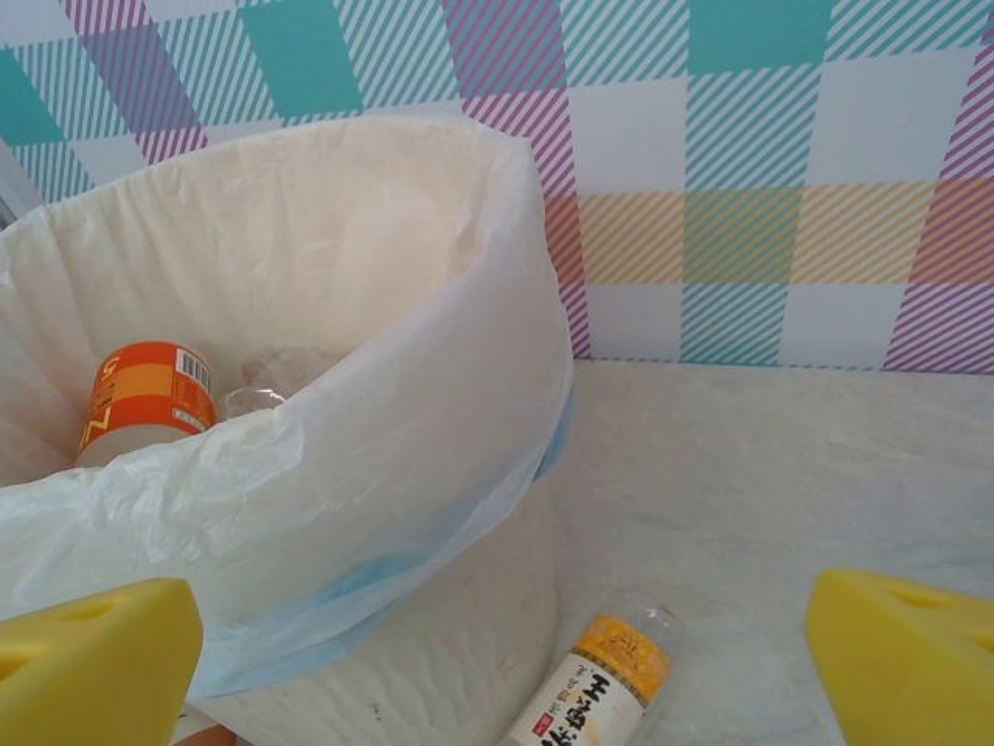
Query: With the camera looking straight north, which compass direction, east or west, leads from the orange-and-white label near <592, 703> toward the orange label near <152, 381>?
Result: west
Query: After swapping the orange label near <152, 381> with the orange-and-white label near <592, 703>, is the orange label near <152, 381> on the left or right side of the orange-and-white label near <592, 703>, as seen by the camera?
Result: right
